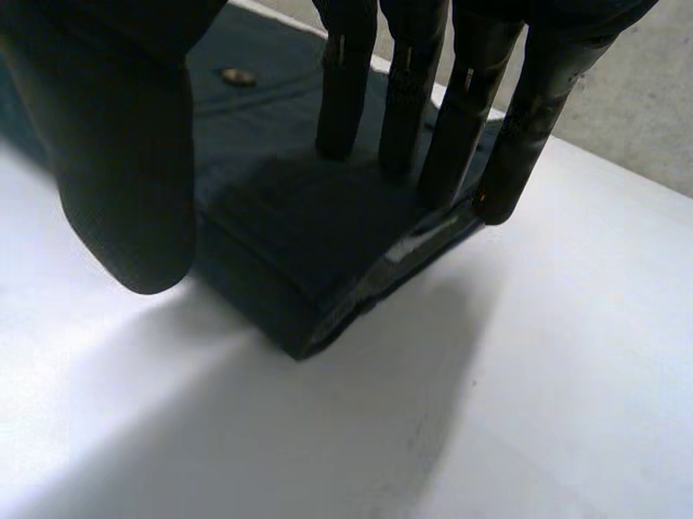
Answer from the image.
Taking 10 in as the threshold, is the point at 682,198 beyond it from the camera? Yes
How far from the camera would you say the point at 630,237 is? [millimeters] 401 mm
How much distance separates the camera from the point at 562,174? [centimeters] 46.7 cm
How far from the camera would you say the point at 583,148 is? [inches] 21.8 in
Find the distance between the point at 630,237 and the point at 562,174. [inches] 4.0 in
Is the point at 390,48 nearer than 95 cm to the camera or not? Yes
